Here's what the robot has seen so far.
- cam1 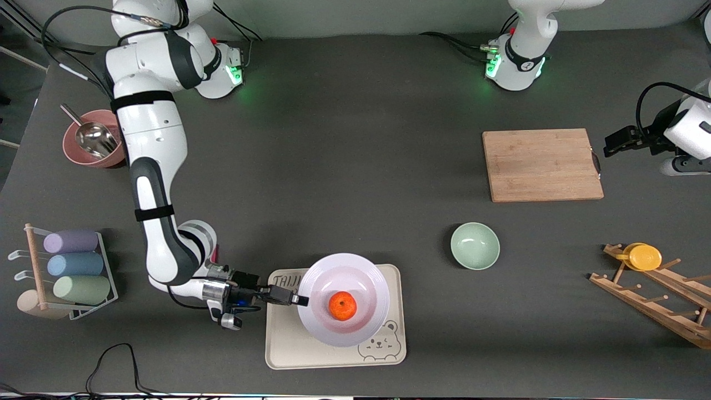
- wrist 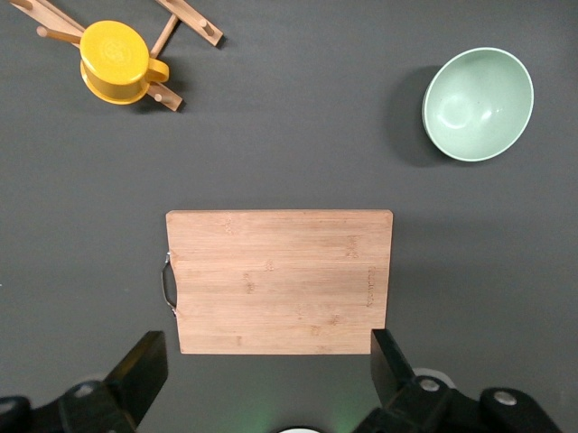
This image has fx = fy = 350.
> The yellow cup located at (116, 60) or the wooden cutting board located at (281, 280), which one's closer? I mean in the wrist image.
the yellow cup
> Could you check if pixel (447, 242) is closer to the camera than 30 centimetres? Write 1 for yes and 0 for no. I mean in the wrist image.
0
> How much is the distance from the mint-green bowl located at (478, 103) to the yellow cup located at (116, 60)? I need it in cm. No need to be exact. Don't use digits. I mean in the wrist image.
forty-five centimetres
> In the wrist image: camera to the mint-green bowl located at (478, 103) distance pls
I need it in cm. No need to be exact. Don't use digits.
forty-seven centimetres
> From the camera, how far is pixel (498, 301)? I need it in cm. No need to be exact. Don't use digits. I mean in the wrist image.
fifty-five centimetres
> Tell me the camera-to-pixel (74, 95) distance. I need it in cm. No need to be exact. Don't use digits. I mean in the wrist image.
forty-eight centimetres
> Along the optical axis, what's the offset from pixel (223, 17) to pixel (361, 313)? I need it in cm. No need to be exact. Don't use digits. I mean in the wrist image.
ten centimetres
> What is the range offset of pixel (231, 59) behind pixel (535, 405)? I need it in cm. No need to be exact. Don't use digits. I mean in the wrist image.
thirty-seven centimetres
